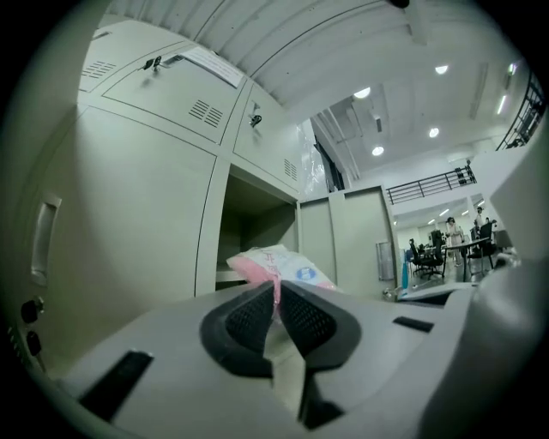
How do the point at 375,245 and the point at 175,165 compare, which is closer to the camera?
the point at 175,165
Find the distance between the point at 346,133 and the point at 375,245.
511.2 cm
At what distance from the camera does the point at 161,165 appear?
14.2 cm
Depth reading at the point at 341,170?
478.5 cm
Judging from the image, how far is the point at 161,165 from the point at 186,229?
10.2 cm
